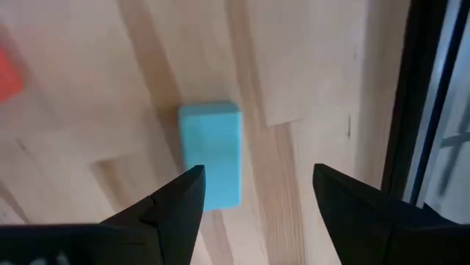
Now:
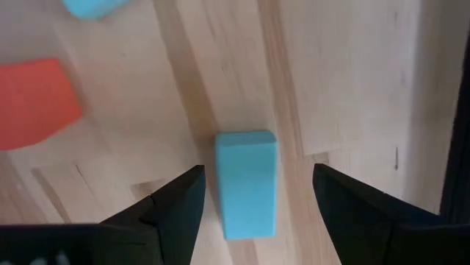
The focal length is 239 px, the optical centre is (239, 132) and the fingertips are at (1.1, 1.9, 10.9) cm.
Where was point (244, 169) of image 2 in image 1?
[208, 139]
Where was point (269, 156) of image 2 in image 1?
[233, 126]
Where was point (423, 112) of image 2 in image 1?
[371, 85]
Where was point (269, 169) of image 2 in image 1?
[233, 140]
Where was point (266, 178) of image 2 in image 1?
[231, 150]
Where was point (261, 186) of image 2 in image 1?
[227, 158]
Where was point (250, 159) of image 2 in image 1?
[214, 129]
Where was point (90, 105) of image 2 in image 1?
[33, 73]
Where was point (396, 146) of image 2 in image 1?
[349, 115]
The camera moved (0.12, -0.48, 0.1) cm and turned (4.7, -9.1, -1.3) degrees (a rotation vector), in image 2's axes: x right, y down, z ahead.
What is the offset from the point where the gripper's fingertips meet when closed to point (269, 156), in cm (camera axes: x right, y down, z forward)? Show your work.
Same point in image 1: (233, 126)
Lens distortion: small
Corrected for the turn = (233, 126) rotated by (-4.7, 9.1, 1.3) degrees = (271, 146)
Parallax in y = 146 - 156 = -10 px
Pixels from centre = 146 - 132 = 14 px
Depth = (focal length × move down - pixels from centre × move ahead) / parallax = (239 × (-0.48) - 14 × 0.1) / (-10) = (-114.72 - 1.4) / (-10) = -116.12 / (-10) = 11.6 cm
Right of the camera = (x - centre x) × depth / focal length = (269 - 239) × 11.6 / 239 = 1.5 cm
Down from the camera = (y - centre y) × depth / focal length = (156 - 132) × 11.6 / 239 = 1.2 cm
Offset = (right, down, depth) - fingertips = (1.5, 1.2, 11.6) - (1.1, 1.9, 10.9) = (0.4, -0.7, 0.7) cm
If I closed now, would that point be between the fingertips? maybe
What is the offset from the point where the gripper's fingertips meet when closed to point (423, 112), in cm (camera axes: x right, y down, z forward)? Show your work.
Same point in image 1: (371, 85)
Lens distortion: small
Corrected for the turn = (371, 85) rotated by (-4.7, 9.1, 1.3) degrees = (425, 105)
Parallax in y = 105 - 112 = -7 px, too small to triangulate
Depth by eye ≈ 12.9 cm
Right of the camera ≈ 10.1 cm
Down from the camera ≈ -1.1 cm
Offset = (right, down, depth) - fingertips = (10.1, -1.1, 12.9) - (1.1, 1.9, 10.9) = (9.0, -3.0, 2.0) cm
If I closed now, would that point be between the fingertips? no
